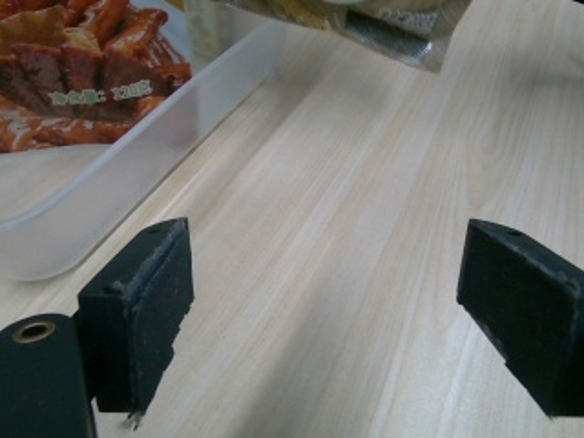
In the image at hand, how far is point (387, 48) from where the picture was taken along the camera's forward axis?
0.198 meters

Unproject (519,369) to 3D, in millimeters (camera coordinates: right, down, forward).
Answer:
(46, 31, 80)

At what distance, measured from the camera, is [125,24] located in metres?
0.159

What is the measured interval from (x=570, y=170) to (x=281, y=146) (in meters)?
0.186

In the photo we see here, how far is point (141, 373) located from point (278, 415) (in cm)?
9.6

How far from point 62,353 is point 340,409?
0.400 feet

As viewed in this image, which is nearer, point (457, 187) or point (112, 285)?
point (112, 285)

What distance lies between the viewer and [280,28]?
233 millimetres

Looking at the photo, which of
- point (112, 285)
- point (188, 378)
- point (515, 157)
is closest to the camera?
point (112, 285)

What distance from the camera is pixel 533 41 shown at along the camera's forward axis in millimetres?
347

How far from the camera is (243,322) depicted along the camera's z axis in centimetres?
16.9

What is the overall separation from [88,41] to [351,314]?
15.9 centimetres

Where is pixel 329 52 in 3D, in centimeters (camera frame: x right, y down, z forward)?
(2.8, -12.6, 29.8)

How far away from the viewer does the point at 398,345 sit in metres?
0.171

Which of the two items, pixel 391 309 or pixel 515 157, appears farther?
pixel 515 157

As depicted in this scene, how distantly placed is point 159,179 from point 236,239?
1.92 inches

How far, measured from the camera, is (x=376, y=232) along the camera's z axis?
20.5 cm

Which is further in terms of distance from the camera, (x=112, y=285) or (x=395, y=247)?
(x=395, y=247)

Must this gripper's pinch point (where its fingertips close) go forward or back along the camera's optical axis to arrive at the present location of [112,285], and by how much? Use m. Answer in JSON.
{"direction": "back", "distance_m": 0.046}

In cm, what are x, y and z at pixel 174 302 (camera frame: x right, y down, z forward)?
(-2.5, 1.8, 8.5)

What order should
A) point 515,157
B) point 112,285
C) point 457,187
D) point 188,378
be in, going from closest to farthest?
1. point 112,285
2. point 188,378
3. point 457,187
4. point 515,157

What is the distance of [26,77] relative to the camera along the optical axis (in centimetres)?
16.4

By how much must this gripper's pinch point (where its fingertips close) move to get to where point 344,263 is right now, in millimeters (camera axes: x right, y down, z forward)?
(16, 14, 79)

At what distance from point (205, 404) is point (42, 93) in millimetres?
147

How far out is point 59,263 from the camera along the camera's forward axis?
0.526 ft

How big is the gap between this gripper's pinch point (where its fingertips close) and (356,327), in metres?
0.075

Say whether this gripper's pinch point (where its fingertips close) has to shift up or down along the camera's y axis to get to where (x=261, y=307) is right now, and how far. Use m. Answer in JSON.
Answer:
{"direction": "down", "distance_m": 0.031}
